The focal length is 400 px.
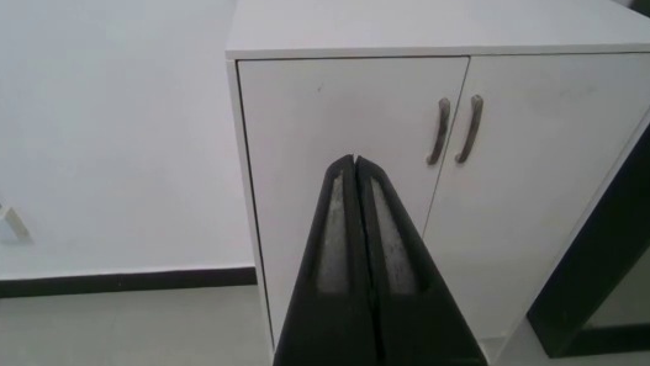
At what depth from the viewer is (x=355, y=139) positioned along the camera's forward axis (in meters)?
0.452

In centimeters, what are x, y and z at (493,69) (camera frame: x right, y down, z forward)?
(17.2, -11.6, 41.6)

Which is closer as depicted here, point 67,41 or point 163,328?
point 67,41

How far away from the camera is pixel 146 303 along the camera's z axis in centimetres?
97.0

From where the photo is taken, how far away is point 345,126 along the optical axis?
438 mm

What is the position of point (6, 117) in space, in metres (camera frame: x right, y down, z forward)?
(-0.536, -0.110, 0.676)

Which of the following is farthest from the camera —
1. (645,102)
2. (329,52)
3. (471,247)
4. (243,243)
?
(243,243)

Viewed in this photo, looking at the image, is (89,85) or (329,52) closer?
(329,52)

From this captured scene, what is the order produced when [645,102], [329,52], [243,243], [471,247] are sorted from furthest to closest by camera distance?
[243,243], [471,247], [645,102], [329,52]

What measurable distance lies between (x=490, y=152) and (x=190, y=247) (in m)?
0.688

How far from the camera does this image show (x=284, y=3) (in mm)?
482

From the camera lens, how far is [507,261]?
637mm

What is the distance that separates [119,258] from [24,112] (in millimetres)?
383

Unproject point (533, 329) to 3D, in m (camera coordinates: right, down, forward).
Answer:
(0.485, 0.342, 0.939)

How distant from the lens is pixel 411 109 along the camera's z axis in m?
0.436

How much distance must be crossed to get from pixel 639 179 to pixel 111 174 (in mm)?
907

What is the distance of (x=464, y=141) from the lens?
18.64 inches

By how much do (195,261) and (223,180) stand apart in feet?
0.865

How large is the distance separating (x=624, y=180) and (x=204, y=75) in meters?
0.706

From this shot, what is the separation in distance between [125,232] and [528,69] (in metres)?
0.816

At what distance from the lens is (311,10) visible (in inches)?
18.06

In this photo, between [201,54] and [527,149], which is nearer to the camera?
[527,149]

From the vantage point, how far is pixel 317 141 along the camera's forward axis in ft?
1.460
